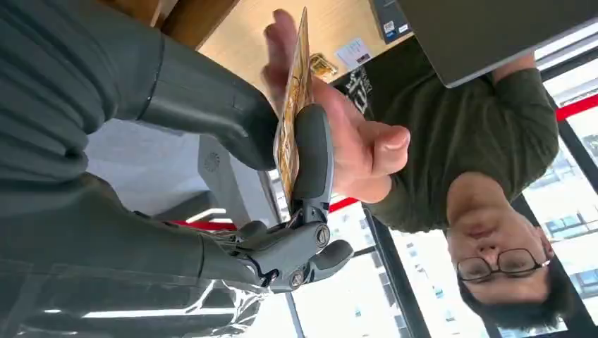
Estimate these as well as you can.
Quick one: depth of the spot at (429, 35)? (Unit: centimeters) 24.5 cm or so.
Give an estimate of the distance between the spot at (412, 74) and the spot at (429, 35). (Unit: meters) About 0.567 m.
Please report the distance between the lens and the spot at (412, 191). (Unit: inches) 29.5 in from the camera.
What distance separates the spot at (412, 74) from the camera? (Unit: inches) Close to 30.1 in.
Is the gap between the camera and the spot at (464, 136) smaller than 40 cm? No
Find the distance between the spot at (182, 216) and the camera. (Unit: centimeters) 303.7 cm or so.
